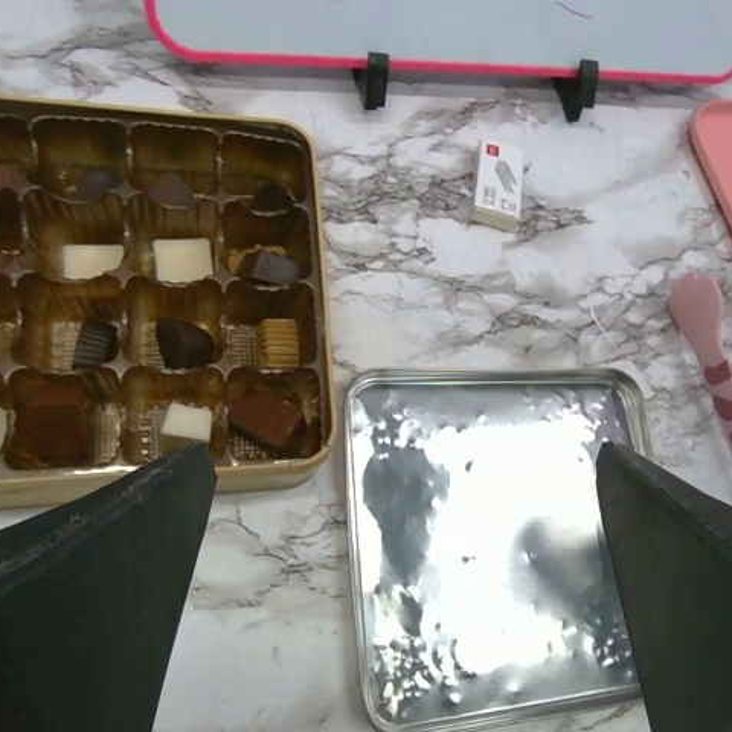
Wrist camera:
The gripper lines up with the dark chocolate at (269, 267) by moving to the left.
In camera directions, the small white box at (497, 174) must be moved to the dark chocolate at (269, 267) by 4.8 inches to the left, 3.0 inches down and 3.8 inches back.
